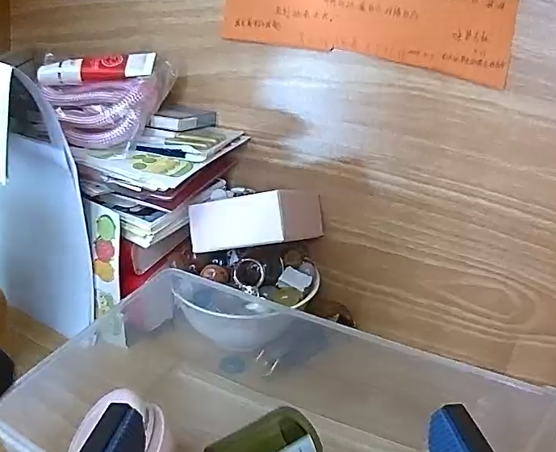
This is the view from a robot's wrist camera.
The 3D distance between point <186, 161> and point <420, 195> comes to 0.164 metres.
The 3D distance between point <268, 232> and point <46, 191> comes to 0.156 metres.
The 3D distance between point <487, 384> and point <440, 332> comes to 0.126 metres.
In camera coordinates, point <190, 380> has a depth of 0.329 metres.
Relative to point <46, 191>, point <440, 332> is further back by 0.051 metres.
